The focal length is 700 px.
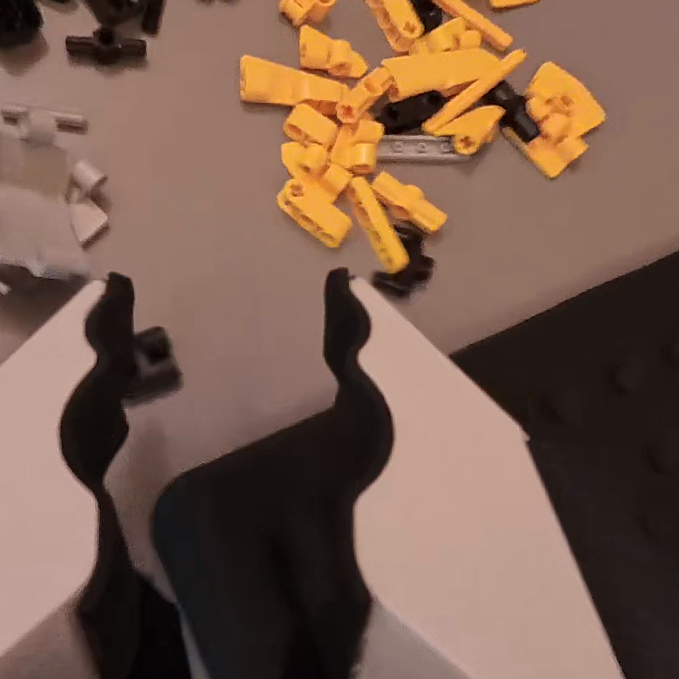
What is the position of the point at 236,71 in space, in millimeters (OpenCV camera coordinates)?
(-34, -82, 219)

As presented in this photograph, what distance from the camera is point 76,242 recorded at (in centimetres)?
17.6

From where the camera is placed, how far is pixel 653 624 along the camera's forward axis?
0.075m

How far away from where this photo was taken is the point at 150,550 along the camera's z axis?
0.177 m

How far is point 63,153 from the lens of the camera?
18.1cm

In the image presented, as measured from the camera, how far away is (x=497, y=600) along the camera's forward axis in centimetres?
7.5

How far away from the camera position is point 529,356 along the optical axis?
20.6cm

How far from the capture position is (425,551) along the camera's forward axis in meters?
0.080

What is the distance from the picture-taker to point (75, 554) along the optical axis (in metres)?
0.073

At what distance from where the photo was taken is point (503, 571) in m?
0.079
